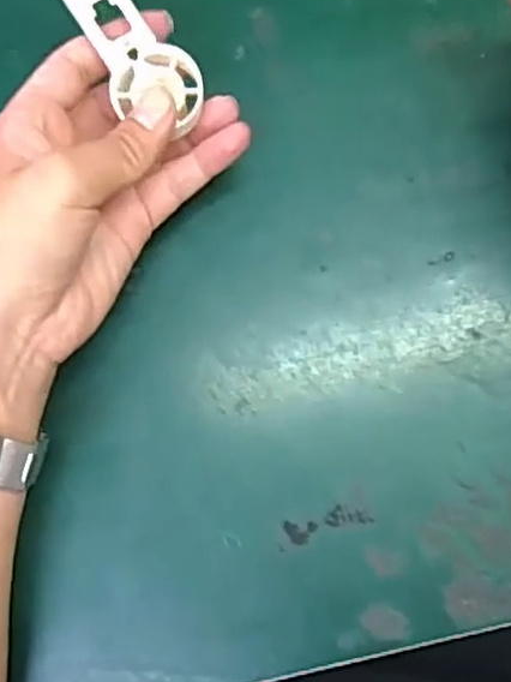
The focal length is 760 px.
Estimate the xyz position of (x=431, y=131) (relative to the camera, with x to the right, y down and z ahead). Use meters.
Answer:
(0.091, -0.108, 0.396)

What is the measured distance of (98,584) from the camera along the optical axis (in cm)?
36.2

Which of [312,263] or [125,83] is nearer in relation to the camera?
[125,83]

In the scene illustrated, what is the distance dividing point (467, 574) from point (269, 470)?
4.30 inches

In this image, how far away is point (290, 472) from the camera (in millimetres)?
373

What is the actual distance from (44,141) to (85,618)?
0.22 meters

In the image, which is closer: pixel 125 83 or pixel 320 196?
pixel 125 83

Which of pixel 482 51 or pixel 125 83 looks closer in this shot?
pixel 125 83

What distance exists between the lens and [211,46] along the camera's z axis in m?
0.41

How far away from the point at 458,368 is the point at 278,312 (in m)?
0.10

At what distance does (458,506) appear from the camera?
370 millimetres

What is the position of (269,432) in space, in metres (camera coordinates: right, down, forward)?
(0.007, 0.046, 0.375)

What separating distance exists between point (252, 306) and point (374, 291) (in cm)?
6.2

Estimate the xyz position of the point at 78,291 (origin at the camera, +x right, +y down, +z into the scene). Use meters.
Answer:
(-0.075, -0.021, 0.326)

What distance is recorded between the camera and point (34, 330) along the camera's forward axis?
0.31 metres

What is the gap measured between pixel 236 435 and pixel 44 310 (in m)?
0.12

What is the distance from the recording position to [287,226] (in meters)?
0.39

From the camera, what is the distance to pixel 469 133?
1.305 ft

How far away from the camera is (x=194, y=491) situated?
370 mm

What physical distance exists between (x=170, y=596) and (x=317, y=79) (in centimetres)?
27.2

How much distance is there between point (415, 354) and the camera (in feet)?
1.25
